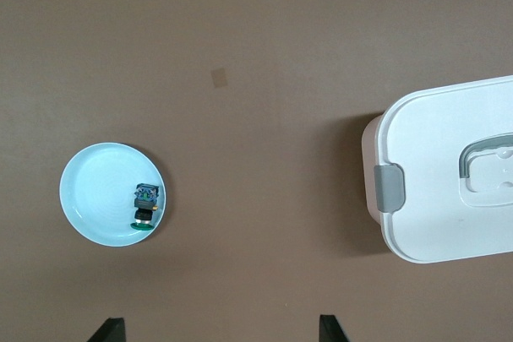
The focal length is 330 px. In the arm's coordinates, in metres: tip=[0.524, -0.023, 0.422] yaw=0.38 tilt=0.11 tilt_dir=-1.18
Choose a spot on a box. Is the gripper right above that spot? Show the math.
Box: at (445, 179)
Spot straight below the gripper: (239, 185)
Gap right in the picture ~ 0.277 m
Gap up in the picture ~ 0.028 m
Picture right, in the arm's axes = (cos(yaw), sin(yaw)) = (cos(0.38), sin(0.38)) = (0.929, 0.371)
Picture up, in the arm's axes = (-sin(yaw), cos(yaw)) = (-0.371, 0.929)
Move = gap right * picture right + gap up * picture up = 0.277 * (0.929, 0.371) + 0.028 * (-0.371, 0.929) = (0.247, 0.129) m
Goal = tip + move = (0.524, -0.023) + (0.247, 0.129) = (0.771, 0.106) m
Distance to move = sqrt(0.247**2 + 0.129**2) = 0.279 m
Lined up (within 0.02 m)? 0.279 >= 0.02, so no
